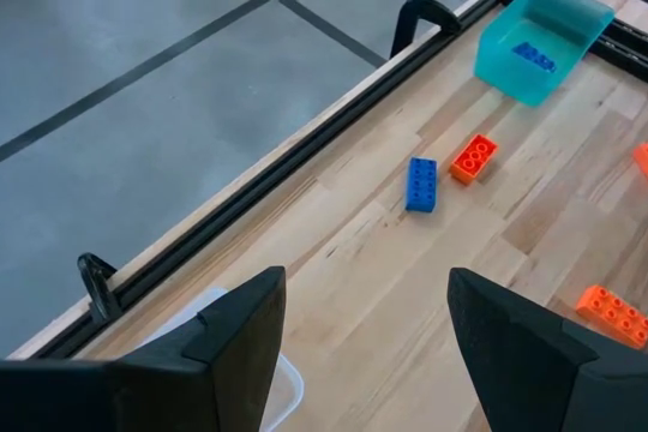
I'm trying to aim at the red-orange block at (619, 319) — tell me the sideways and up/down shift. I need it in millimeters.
275 mm to the right, 174 mm down.
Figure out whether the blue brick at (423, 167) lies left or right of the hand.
Right.
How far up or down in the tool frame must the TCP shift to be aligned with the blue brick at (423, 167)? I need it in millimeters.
45 mm down.
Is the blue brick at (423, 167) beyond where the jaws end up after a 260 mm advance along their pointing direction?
Yes.
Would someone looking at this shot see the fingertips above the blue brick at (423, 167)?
No.
